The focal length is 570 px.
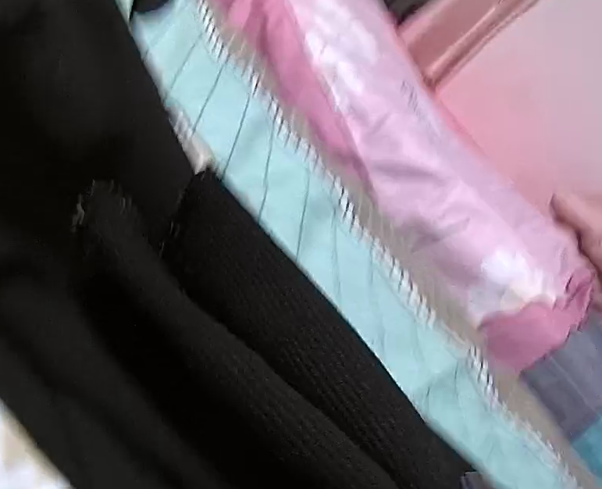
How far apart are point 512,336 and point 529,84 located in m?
0.85

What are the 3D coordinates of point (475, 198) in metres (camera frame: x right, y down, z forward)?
(0.253, -0.071, 0.837)

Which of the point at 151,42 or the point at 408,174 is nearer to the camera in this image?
the point at 151,42

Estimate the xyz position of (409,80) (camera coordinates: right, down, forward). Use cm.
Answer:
(20.4, -33.3, 112.7)

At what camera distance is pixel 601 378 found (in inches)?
29.17

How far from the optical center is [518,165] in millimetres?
1366

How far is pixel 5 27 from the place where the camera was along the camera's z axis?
23.9cm

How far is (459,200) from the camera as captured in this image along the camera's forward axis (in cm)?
82.1

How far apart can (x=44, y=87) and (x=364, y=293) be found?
0.628ft

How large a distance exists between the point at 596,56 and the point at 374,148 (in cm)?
81.4

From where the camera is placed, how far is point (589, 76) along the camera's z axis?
1.28 metres

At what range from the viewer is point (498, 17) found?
1.41 m

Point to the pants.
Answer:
[283,353]

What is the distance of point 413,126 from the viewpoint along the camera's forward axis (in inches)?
36.10

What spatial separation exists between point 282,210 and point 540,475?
204 millimetres

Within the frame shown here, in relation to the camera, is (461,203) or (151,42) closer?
(151,42)

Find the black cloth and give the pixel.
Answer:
[18, 150]

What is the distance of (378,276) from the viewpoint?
33.1 cm

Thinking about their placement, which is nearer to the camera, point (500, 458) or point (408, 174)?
point (500, 458)
